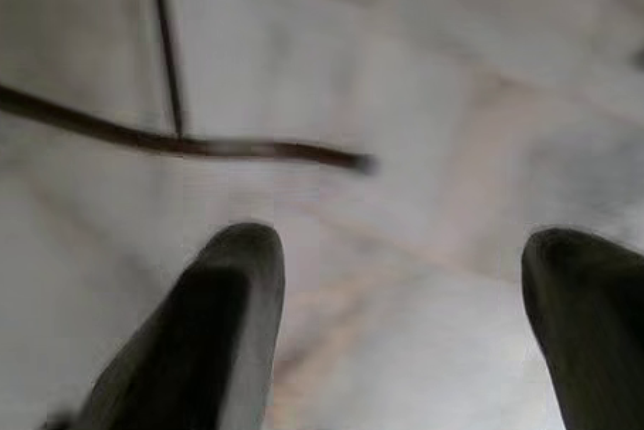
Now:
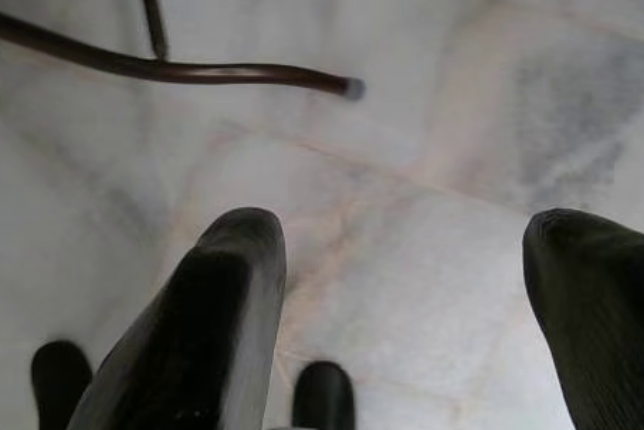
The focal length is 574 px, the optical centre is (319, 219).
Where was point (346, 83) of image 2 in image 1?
[361, 158]
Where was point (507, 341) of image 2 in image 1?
[515, 425]
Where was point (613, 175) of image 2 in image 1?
hidden
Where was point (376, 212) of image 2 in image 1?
[386, 288]
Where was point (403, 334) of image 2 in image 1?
[410, 414]
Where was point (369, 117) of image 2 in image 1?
[382, 192]
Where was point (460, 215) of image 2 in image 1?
[470, 294]
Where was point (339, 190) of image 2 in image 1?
[350, 265]
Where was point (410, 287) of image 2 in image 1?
[419, 366]
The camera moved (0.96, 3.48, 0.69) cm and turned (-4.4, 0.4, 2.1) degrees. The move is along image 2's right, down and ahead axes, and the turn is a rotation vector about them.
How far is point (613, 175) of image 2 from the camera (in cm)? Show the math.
Match in image 1: hidden, so can't triangulate
Depth by eye ≈ 67.7 cm
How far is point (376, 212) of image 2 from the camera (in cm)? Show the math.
Match in image 1: (386, 288)
Lens distortion: small
Without the rotation = (386, 288) rotated by (4.4, -0.4, -2.1) degrees = (383, 241)
Shift in y = 241 - 212 = 29 px
Pixels from centre = 241 - 219 = 22 px
Depth = (focal length · move down - pixels from centre · move ahead) / shift = (574 · 3.48 - 22 · 0.69) / 29 = (1997.52 - 15.18) / 29 = 1982.34 / 29 = 68.4 cm
